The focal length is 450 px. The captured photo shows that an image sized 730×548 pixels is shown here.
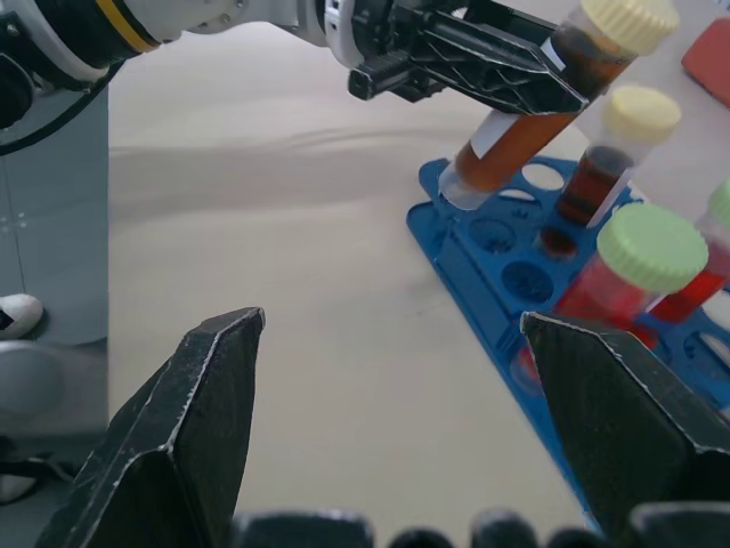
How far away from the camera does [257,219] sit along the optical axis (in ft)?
0.989

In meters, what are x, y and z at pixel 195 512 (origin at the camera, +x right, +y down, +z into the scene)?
(-0.023, 0.033, 0.061)

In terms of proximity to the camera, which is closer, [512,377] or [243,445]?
[243,445]

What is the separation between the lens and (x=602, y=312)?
0.589ft

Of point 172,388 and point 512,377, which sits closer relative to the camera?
point 172,388

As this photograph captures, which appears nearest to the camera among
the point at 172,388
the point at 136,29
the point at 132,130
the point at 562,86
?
the point at 172,388

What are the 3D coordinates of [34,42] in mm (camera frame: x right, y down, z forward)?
(-170, -120, 229)

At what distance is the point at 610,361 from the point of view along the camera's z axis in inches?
2.85

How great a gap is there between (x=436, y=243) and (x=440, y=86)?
0.332 ft

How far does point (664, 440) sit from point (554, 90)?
0.148 meters

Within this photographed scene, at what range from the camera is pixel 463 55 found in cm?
18.1

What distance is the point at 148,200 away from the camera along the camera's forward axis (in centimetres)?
30.2

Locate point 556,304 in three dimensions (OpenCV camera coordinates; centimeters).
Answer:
(9.1, 1.4, 21.1)

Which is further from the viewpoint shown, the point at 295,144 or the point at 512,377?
the point at 295,144

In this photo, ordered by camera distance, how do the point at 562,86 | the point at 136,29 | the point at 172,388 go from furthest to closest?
the point at 136,29 → the point at 562,86 → the point at 172,388

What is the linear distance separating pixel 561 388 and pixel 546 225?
19.7 centimetres

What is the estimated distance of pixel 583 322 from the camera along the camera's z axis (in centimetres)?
8.6

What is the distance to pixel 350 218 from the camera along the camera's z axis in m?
0.311

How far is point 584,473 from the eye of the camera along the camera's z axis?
79 millimetres

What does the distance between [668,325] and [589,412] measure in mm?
189

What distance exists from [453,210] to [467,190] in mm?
18

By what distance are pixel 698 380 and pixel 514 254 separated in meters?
0.106

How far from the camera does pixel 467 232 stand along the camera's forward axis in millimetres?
254
